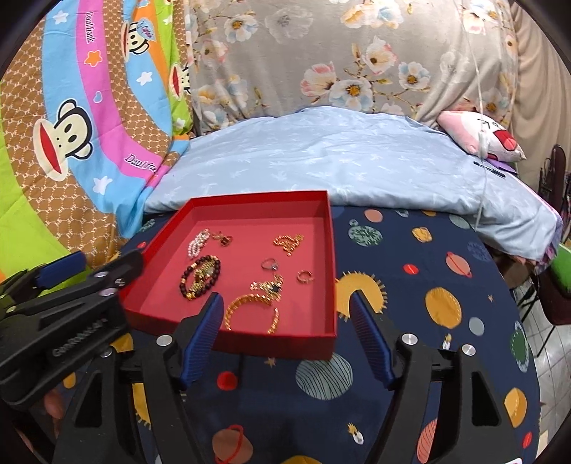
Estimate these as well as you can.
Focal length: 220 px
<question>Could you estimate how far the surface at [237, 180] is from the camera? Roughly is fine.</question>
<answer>Approximately 17 in.</answer>
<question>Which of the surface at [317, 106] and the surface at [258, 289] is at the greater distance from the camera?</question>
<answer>The surface at [317, 106] is the more distant one.</answer>
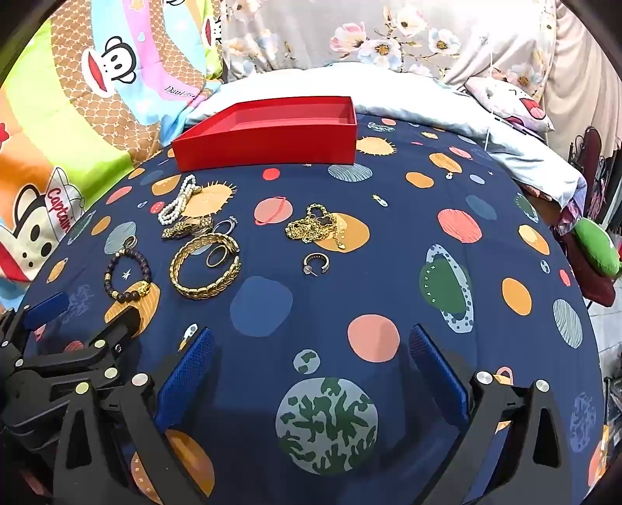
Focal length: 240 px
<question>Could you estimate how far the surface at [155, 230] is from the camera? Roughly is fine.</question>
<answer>Approximately 8 in.</answer>
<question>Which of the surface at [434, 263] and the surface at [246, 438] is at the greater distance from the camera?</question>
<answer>The surface at [434, 263] is the more distant one.</answer>
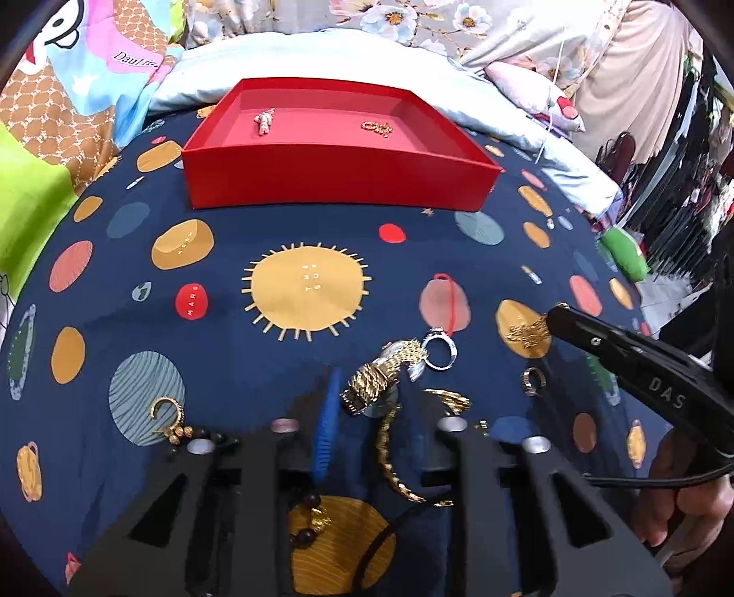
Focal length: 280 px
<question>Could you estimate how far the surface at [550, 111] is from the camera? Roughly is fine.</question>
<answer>Approximately 29 in.</answer>
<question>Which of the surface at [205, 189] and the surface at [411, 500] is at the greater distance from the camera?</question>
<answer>The surface at [205, 189] is the more distant one.</answer>
